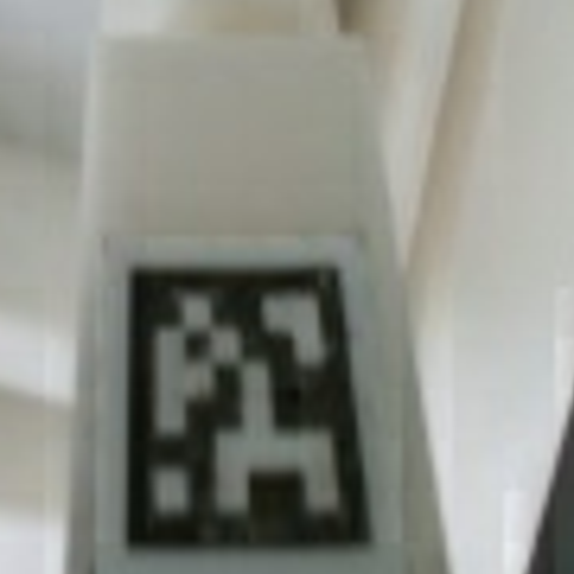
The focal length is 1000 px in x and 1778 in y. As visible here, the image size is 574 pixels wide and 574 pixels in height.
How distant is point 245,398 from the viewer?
9.1cm

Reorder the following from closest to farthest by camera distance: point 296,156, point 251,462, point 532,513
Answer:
point 251,462 < point 296,156 < point 532,513

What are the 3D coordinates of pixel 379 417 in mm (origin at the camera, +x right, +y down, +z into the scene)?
(8, 7, 91)

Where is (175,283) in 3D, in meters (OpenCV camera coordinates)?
(-0.011, 0.000, 0.098)

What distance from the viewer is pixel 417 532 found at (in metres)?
0.085

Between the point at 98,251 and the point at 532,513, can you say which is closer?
the point at 98,251

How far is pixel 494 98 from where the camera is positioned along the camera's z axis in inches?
5.03

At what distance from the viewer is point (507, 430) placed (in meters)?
0.144

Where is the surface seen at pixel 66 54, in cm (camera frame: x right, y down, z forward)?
(-3.4, -2.0, 15.2)

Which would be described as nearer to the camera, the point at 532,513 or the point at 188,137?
the point at 188,137

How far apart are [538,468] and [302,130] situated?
0.182ft

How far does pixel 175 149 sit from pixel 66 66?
0.168 feet

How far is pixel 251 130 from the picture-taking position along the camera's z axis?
0.110 m

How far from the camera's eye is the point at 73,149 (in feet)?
0.517

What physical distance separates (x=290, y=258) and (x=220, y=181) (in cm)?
1.0

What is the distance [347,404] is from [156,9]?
52 millimetres

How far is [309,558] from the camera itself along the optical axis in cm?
8.3

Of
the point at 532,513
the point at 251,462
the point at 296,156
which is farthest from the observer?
the point at 532,513

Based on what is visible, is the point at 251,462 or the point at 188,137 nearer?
the point at 251,462

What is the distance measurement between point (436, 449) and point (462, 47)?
0.035 metres

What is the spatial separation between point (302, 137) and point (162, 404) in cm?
2.8

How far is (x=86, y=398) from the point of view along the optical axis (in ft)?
0.296

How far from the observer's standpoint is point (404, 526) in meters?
0.085
